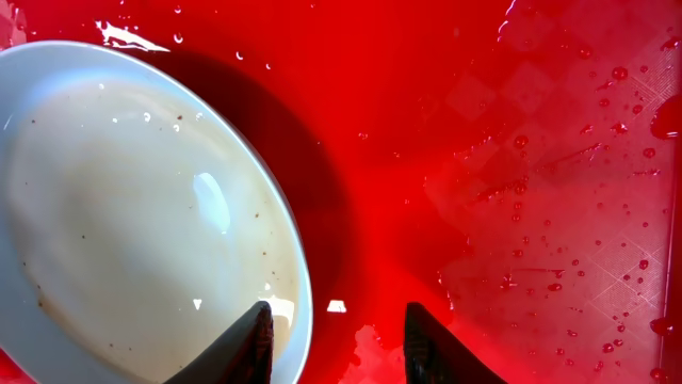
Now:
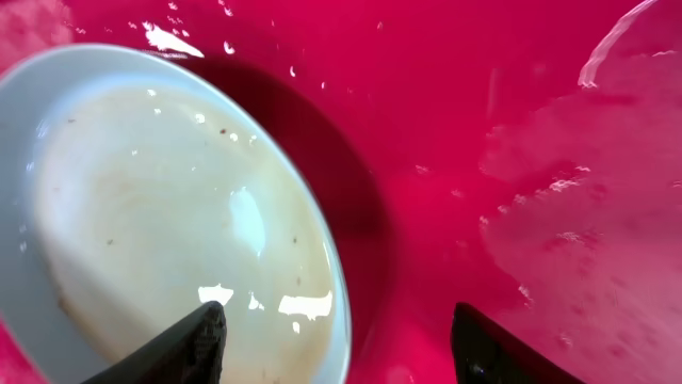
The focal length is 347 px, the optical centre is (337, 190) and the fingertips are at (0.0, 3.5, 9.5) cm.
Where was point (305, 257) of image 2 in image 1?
[267, 229]
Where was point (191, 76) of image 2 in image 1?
[141, 64]
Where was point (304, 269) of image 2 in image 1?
[267, 240]
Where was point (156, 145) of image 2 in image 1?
[117, 137]
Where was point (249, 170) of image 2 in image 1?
[208, 152]
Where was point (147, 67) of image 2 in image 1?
[101, 60]
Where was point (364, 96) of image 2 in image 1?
[306, 73]
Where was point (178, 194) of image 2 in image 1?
[145, 184]
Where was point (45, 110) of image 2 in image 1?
[6, 113]
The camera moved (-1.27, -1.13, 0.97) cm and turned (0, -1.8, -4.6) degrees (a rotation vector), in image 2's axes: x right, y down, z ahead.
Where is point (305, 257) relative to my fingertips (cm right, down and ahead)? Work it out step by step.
Same point in image 1: (267, 229)
Lens distortion: small
Without the rotation = (267, 229) rotated by (0, 1.8, 4.6) degrees = (275, 223)
Parallax in y = 223 - 257 = -34 px
Pixels from centre = 223 - 190 = 33 px
Depth = (focal length * move down - pixels from centre * move ahead) / parallax = (347 * (-1.13) - 33 * 0.97) / (-34) = (-392.11 - 32.01) / (-34) = -424.12 / (-34) = 12.5 cm
Right of the camera = (x - centre x) * depth / focal length = (305 - 337) * 12.5 / 347 = -1.2 cm
Down from the camera = (y - centre y) * depth / focal length = (257 - 190) * 12.5 / 347 = 2.4 cm
Offset = (right, down, depth) - fingertips = (-1.2, 2.4, 12.5) - (0.0, 3.5, 9.5) = (-1.2, -1.1, 3.0) cm
Between the fingers? no
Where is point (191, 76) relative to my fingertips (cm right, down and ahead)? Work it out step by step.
Same point in image 1: (141, 64)
Lens distortion: small
Without the rotation = (141, 64) rotated by (0, 1.8, 4.6) degrees = (166, 51)
Parallax in x = 166 - 191 = -25 px
Pixels from centre = 166 - 337 = -171 px
Depth = (focal length * move right - pixels from centre * move ahead) / parallax = (347 * (-1.27) - (-171) * 0.97) / (-25) = (-440.69 - (-165.87)) / (-25) = -274.82 / (-25) = 11.0 cm
Right of the camera = (x - centre x) * depth / focal length = (191 - 337) * 11.0 / 347 = -4.6 cm
Down from the camera = (y - centre y) * depth / focal length = (76 - 190) * 11.0 / 347 = -3.6 cm
Offset = (right, down, depth) - fingertips = (-4.6, -3.6, 11.0) - (0.0, 3.5, 9.5) = (-4.6, -7.1, 1.5) cm
Between the fingers? no
